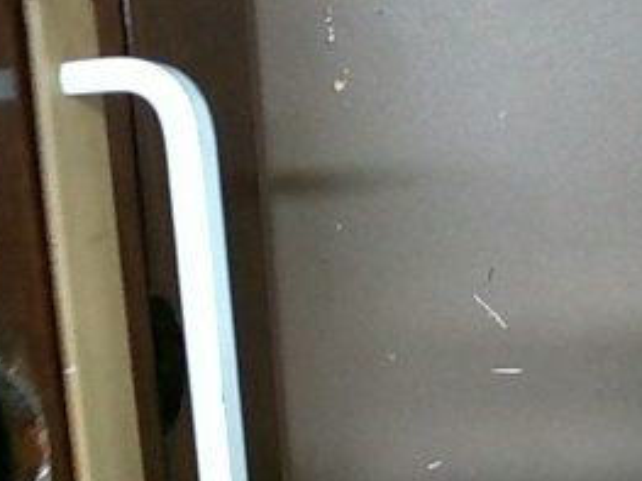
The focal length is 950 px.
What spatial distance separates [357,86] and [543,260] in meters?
0.09

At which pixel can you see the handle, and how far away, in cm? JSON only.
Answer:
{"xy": [213, 433], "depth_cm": 21.1}

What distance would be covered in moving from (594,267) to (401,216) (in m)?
0.07

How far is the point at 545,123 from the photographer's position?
13.29 inches

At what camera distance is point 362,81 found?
0.35 m

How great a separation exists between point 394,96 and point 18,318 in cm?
19.4

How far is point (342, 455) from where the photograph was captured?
37.4 centimetres

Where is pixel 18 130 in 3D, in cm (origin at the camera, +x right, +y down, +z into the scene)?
(-6.3, -2.3, 19.5)

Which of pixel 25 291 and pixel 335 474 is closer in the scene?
pixel 25 291

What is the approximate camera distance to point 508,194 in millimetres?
344

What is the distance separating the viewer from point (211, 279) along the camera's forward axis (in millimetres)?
207

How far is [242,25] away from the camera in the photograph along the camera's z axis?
13.57 inches

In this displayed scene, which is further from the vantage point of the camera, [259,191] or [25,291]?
[259,191]

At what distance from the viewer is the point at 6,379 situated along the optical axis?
0.618 ft

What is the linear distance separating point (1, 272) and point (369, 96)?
19.4 cm

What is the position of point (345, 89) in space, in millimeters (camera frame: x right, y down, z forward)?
(9, -57, 354)

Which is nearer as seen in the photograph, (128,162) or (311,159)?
(128,162)

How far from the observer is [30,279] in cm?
19.7
